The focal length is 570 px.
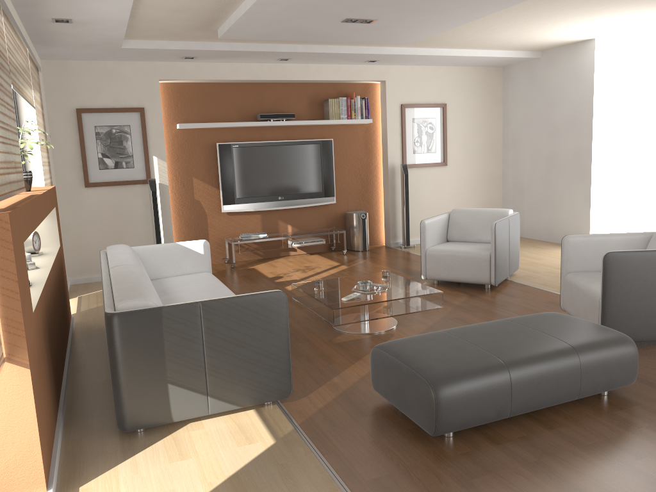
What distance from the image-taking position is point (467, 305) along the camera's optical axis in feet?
16.3

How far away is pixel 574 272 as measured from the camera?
14.2 ft

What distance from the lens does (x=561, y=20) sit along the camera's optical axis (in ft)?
19.1

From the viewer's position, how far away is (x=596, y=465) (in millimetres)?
2421

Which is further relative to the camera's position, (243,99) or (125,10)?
(243,99)

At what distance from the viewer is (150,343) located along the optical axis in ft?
9.14

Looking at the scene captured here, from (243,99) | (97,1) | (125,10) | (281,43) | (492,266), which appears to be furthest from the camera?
(243,99)

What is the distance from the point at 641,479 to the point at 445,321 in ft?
7.47

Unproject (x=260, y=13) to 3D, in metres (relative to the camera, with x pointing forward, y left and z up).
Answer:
(4.61, 0.55, 1.89)

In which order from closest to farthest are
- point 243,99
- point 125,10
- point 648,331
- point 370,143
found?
point 648,331 → point 125,10 → point 243,99 → point 370,143

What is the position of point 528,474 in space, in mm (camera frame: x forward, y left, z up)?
(2378, -838, -956)

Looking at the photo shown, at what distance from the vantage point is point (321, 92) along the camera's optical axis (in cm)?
770

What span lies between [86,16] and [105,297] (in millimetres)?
2629

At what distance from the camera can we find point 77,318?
202 inches

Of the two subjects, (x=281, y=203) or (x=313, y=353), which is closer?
(x=313, y=353)

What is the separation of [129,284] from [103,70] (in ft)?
13.9

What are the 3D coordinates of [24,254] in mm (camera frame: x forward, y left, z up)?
(2417, 1294, -34)

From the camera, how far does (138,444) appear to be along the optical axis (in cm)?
279

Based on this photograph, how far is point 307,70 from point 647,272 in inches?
196

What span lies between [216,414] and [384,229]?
18.0 feet

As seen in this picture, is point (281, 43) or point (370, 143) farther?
point (370, 143)

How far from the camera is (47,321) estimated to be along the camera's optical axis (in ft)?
9.97

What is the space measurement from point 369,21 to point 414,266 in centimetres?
284
